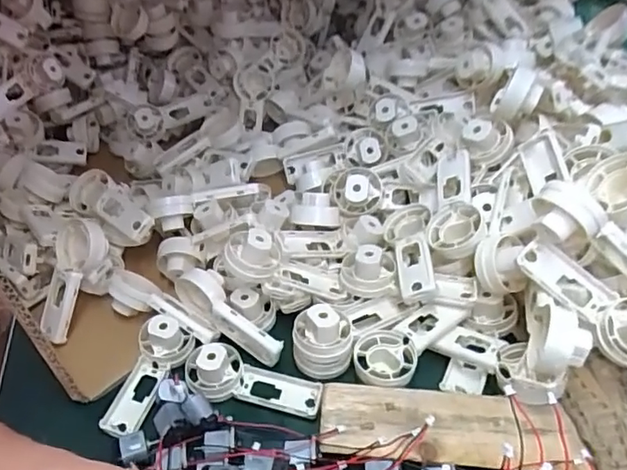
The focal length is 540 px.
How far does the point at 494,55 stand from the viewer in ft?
1.59

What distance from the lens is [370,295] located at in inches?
15.37

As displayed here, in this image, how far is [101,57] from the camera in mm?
608

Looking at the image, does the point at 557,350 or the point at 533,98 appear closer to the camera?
the point at 557,350

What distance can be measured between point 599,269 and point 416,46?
327 mm

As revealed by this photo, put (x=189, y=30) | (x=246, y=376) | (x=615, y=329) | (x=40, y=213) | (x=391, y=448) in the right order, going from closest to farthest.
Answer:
1. (x=391, y=448)
2. (x=615, y=329)
3. (x=246, y=376)
4. (x=40, y=213)
5. (x=189, y=30)

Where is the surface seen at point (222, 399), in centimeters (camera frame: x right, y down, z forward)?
(-6.1, 11.0, 35.2)

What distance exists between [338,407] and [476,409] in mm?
83

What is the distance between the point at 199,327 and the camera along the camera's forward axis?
1.243 feet

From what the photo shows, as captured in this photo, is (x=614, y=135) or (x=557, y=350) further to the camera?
(x=614, y=135)

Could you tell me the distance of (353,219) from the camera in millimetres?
436

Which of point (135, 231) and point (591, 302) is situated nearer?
point (591, 302)

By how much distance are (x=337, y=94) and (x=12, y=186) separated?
0.31m

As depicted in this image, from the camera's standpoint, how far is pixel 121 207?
0.42 metres

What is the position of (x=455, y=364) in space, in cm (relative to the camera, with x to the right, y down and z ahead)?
(9.4, 8.8, 37.5)

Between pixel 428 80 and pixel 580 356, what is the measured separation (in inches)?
12.56

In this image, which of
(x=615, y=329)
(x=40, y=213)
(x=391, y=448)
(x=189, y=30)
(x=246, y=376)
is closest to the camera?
(x=391, y=448)

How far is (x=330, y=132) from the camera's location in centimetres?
49.0

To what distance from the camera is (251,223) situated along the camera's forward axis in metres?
0.39

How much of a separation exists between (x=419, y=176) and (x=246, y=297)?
165 mm

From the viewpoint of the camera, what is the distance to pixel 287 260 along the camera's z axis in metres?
0.40

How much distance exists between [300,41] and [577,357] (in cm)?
44.3

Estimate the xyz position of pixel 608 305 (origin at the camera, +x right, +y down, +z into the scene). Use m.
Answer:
(0.174, 0.043, 0.345)
